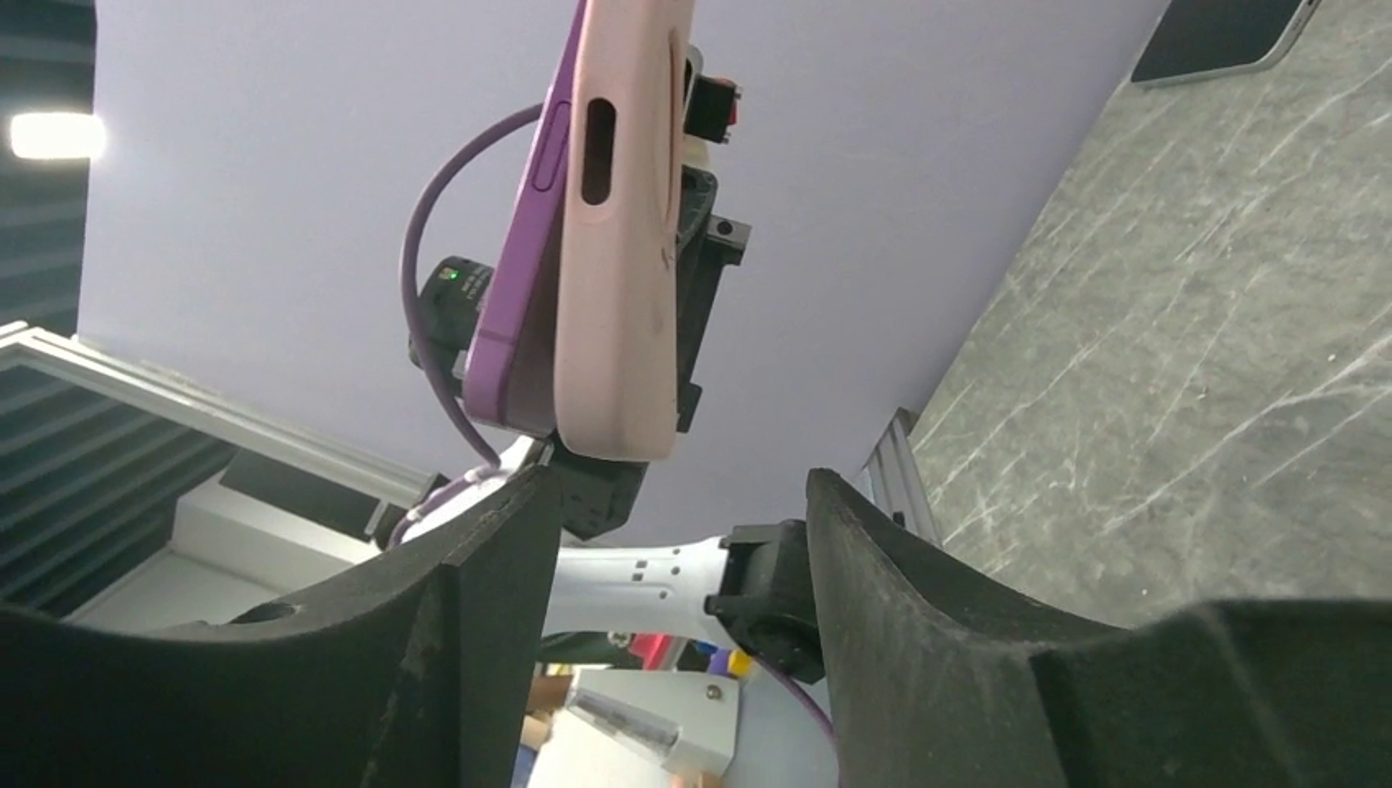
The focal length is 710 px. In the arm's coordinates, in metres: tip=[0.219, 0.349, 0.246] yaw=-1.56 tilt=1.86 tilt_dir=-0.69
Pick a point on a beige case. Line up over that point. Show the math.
Beige case: pixel (616, 311)
Where the gripper would land: right of the picture
Gap right in the picture ~ 0.029 m (measured in the arm's xy plane; from this camera angle, the point appears left of the landing spot)
Gap up in the picture ~ -0.025 m
Picture right, in the arm's axes = (cos(yaw), sin(yaw)) = (cos(-1.56), sin(-1.56)) = (0.011, -1.000)
Picture up, in the arm's axes = (-sin(yaw), cos(yaw)) = (1.000, 0.011)
Move = gap right * picture right + gap up * picture up = 0.029 * (0.011, -1.000) + (-0.025) * (1.000, 0.011) = (-0.025, -0.029) m
Target = tip + move = (0.219, 0.349) + (-0.025, -0.029) = (0.194, 0.320) m
Distance to move = sqrt((-0.025)**2 + (-0.029)**2) = 0.038 m
Lined up already (within 0.02 m)? 0.038 >= 0.02, so no
